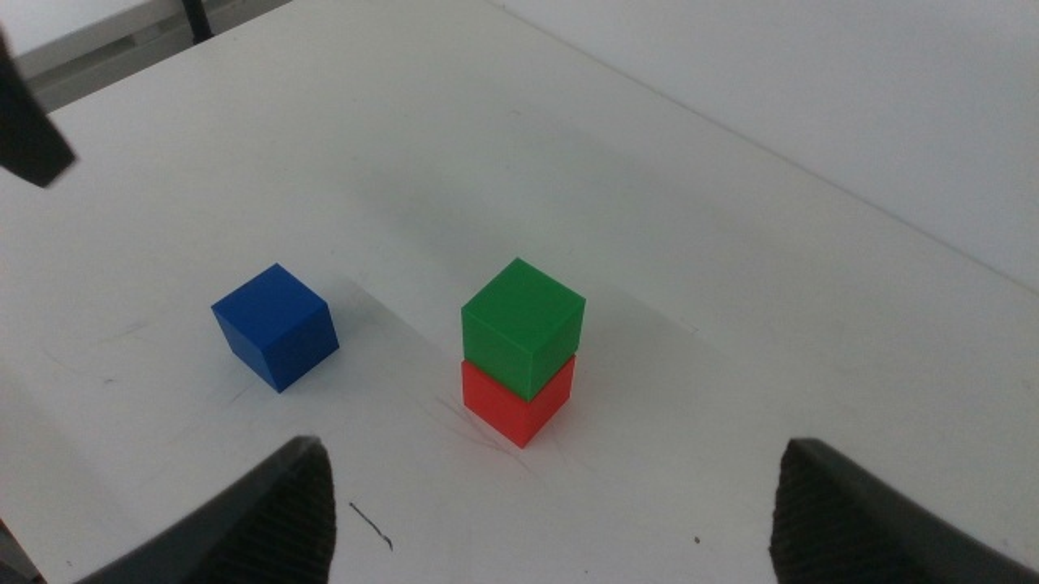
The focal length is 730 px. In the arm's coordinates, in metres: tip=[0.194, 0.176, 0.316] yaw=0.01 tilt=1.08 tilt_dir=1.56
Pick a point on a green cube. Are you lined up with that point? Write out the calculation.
Green cube: at (525, 313)
Going straight down, the gripper lands: below the picture
Error right in the picture ≈ 0.004 m
Error up in the picture ≈ 0.202 m
Picture right, in the arm's axes = (cos(yaw), sin(yaw)) = (cos(0.01), sin(0.01)) = (1.000, 0.010)
Picture up, in the arm's axes = (-sin(yaw), cos(yaw)) = (-0.010, 1.000)
Move = error right × picture right + error up × picture up = 0.004 × (1.000, 0.010) + 0.202 × (-0.010, 1.000) = (0.002, 0.202) m
Goal = tip + move = (0.194, 0.176) + (0.002, 0.202) = (0.196, 0.378) m
Distance to move = √(0.002² + 0.202²) = 0.202 m
Lined up (within 0.02 m)? 0.202 ≥ 0.02, so no
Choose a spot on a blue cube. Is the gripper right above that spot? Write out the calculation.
Blue cube: at (271, 315)
Going straight down, the gripper lands: below the picture
Error right in the picture ≈ -0.151 m
Error up in the picture ≈ 0.236 m
Picture right, in the arm's axes = (cos(yaw), sin(yaw)) = (cos(0.01), sin(0.01)) = (1.000, 0.010)
Picture up, in the arm's axes = (-sin(yaw), cos(yaw)) = (-0.010, 1.000)
Move = error right × picture right + error up × picture up = -0.151 × (1.000, 0.010) + 0.236 × (-0.010, 1.000) = (-0.153, 0.234) m
Goal = tip + move = (0.194, 0.176) + (-0.153, 0.234) = (0.041, 0.410) m
Distance to move = √((-0.153)² + 0.234²) = 0.280 m
Lined up (within 0.02 m)? 0.280 ≥ 0.02, so no
